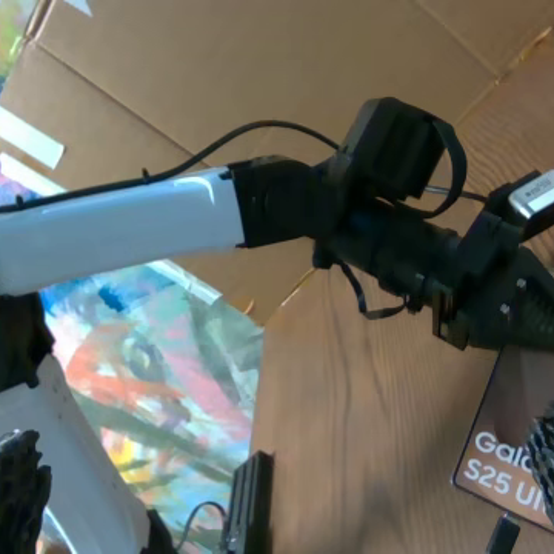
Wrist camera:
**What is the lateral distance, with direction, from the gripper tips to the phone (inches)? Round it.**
Right 7 inches

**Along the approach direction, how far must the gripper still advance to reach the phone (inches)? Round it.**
8 inches

